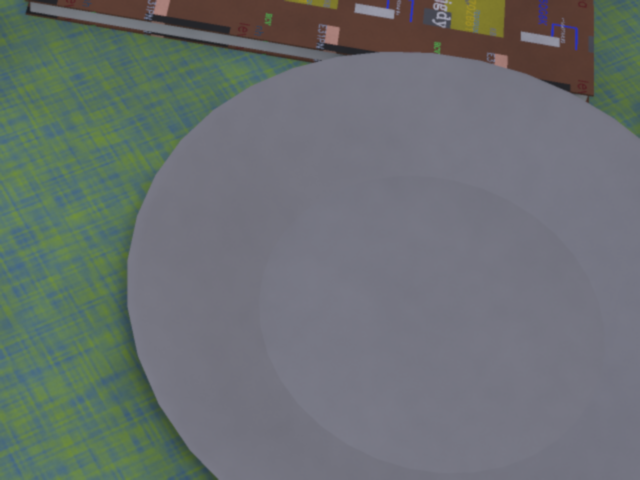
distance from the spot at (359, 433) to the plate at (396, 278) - 7.0 cm.
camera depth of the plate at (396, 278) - 56.0 cm.
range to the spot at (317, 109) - 58.8 cm.
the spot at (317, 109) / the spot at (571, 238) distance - 11.6 cm.
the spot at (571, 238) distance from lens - 58.0 cm.
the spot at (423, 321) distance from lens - 54.9 cm.
